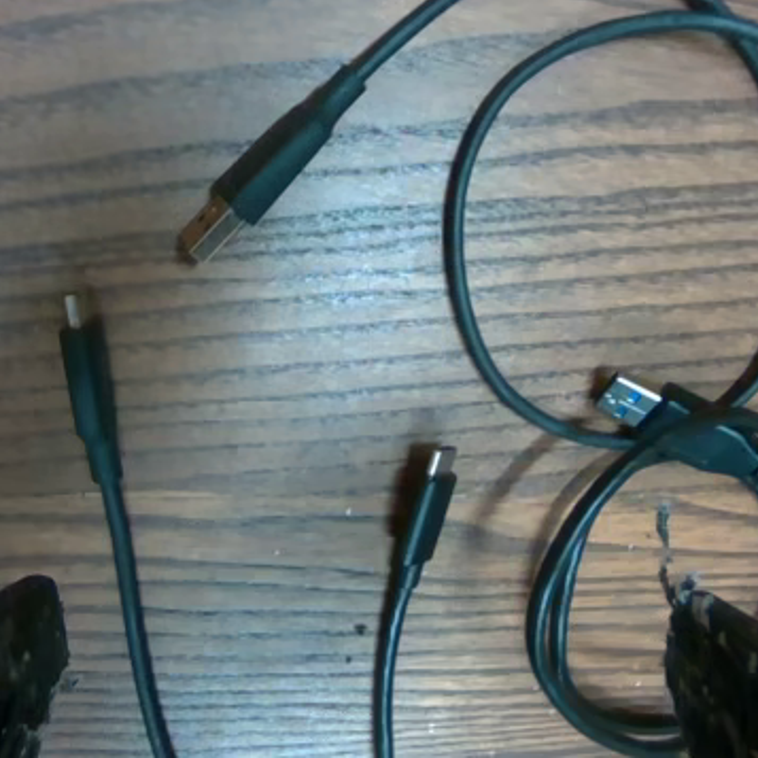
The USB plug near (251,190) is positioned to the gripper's left.
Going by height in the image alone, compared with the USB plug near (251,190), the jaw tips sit lower.
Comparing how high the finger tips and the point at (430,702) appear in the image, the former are higher.
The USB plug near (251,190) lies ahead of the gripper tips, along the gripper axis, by 7 centimeters.
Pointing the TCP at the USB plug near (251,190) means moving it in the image up.
